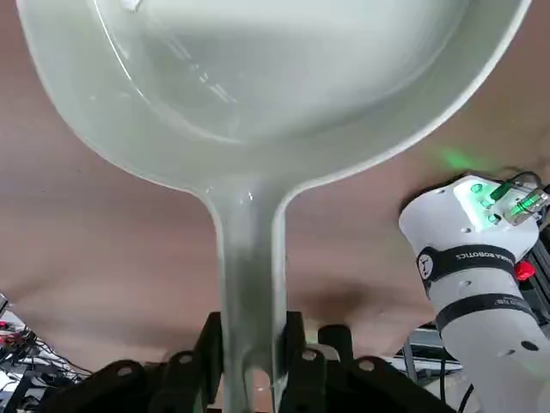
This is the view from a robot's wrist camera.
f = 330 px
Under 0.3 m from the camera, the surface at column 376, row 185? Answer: no
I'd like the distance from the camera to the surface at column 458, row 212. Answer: 0.483 m
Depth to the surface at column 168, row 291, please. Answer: 0.831 m
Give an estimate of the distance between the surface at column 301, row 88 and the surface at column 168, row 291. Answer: 0.762 m
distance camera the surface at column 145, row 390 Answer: 0.085 m
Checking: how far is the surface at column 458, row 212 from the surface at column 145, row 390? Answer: 0.500 m
